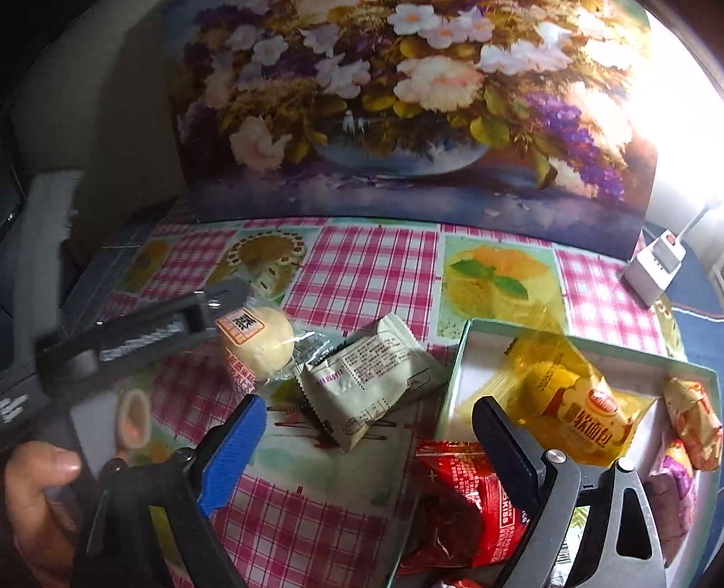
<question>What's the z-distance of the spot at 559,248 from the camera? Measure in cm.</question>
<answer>I'd estimate 23.0 centimetres.</answer>
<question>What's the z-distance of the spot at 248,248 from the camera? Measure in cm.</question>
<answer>I'd estimate 29.3 centimetres.</answer>
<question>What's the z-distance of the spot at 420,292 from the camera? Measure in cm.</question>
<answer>I'd estimate 22.5 centimetres.</answer>
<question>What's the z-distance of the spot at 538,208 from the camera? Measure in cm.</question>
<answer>I'd estimate 22.1 centimetres.</answer>
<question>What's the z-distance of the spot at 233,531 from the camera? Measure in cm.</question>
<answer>I'd estimate 13.7 centimetres.</answer>
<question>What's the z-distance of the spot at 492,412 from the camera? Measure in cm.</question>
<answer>I'd estimate 9.3 centimetres.</answer>
